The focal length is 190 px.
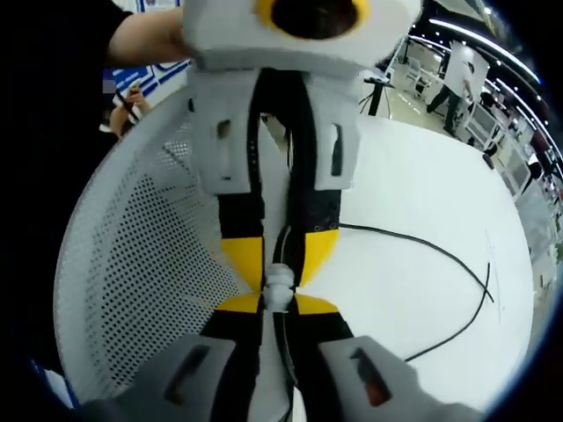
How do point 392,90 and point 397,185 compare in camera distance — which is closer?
point 397,185

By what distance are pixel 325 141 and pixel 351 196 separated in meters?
0.271

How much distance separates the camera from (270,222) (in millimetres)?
300

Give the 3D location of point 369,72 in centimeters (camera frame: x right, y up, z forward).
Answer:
(28.4, 45.0, 41.5)

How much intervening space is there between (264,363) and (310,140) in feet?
0.842

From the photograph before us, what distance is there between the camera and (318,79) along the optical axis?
0.225 ft

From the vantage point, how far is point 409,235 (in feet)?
0.930

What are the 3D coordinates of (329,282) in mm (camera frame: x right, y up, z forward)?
(70, -100, 248)

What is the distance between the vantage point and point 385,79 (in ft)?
1.276

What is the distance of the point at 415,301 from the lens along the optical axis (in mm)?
218

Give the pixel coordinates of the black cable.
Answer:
(284, 352)

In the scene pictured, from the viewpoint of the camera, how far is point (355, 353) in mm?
47

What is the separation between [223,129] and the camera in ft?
0.239

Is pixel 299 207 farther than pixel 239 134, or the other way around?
pixel 299 207

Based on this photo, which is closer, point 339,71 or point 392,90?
point 339,71

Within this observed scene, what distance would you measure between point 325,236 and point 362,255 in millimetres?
206

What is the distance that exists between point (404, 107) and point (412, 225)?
11.202 feet

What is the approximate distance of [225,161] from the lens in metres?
0.076

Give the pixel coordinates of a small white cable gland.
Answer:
(278,285)
